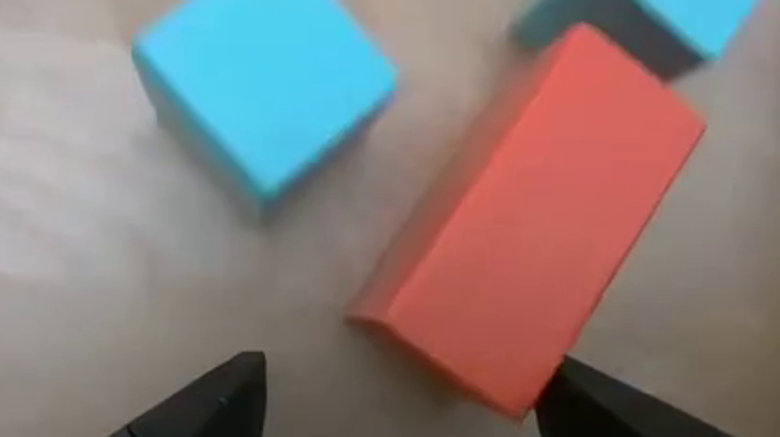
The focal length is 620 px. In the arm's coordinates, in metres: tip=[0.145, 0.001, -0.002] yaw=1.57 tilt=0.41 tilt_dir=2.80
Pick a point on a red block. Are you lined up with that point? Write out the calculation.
Red block: at (538, 229)
Spot straight below the gripper: (386, 364)
Gap right in the image ≈ 0.017 m
Gap up in the image ≈ 0.024 m
Image right, in the arm's axes = (cos(yaw), sin(yaw)) = (cos(1.57), sin(1.57)) = (0.001, 1.000)
Image up, in the arm's axes = (-sin(yaw), cos(yaw)) = (-1.000, 0.001)
Move = gap right × image right + gap up × image up = 0.017 × (0.001, 1.000) + 0.024 × (-1.000, 0.001) = (-0.024, 0.017) m
New position = tip + move = (0.145, 0.001) + (-0.024, 0.017) = (0.121, 0.018) m
Distance to move = √((-0.024)² + 0.017²) = 0.029 m
Lined up (within 0.02 m)? 0.029 ≥ 0.02, so no
